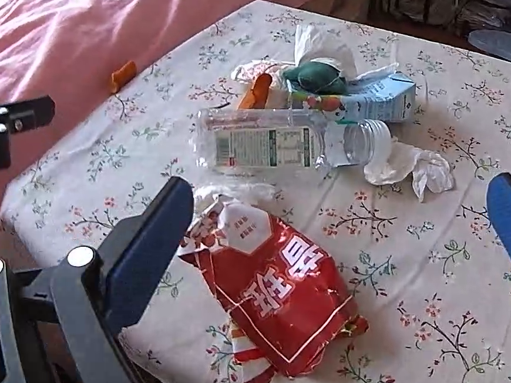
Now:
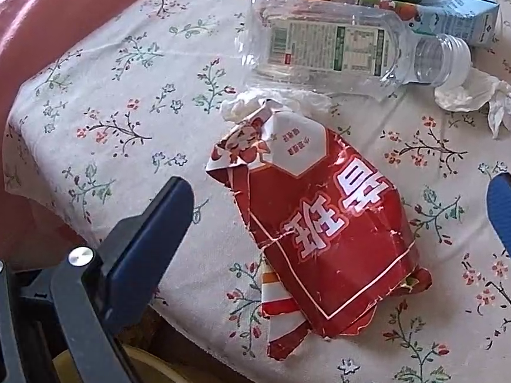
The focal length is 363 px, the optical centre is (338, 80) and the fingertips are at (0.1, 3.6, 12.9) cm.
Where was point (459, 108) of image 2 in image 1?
[385, 182]
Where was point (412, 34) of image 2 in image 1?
[335, 126]
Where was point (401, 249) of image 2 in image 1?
[338, 303]
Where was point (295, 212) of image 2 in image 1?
[251, 282]
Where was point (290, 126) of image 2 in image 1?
[239, 215]
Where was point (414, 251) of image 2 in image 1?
[351, 304]
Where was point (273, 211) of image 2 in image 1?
[233, 282]
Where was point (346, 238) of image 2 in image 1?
[295, 298]
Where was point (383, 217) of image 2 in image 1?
[321, 280]
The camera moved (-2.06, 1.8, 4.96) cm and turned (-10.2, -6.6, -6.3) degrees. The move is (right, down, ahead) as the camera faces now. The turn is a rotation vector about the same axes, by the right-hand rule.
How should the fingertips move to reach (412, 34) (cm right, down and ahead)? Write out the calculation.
Same point in image 1: (335, 126)
Lens distortion: small
Without the rotation = (335, 126) rotated by (10.2, 6.6, 6.3) degrees = (375, 63)
Parallax in x = 375 - 412 = -37 px
Pixels from centre = 375 - 338 = 37 px
Depth = (focal length * move right - pixels from centre * move ahead) / parallax = (363 * (-2.06) - 37 * 4.96) / (-37) = (-747.78 - 183.52) / (-37) = -931.3 / (-37) = 25.2 cm
Right of the camera = (x - centre x) * depth / focal length = (412 - 338) * 25.2 / 363 = 5.1 cm
Down from the camera = (y - centre y) * depth / focal length = (34 - 80) * 25.2 / 363 = -3.2 cm
Offset = (right, down, depth) - fingertips = (5.1, -3.2, 25.2) - (0.1, 3.6, 12.9) = (5.0, -6.8, 12.3) cm
Is that point where the fingertips would close? no
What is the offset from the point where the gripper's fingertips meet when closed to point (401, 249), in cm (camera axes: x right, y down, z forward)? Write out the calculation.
Same point in image 1: (338, 303)
Lens distortion: too large to triangulate
Depth ~ 16.0 cm
Right of the camera ~ 3.0 cm
Down from the camera ~ 8.2 cm
Offset = (right, down, depth) - fingertips = (3.0, 8.2, 16.0) - (0.1, 3.6, 12.9) = (2.9, 4.6, 3.1) cm
Is that point where the fingertips would close? no
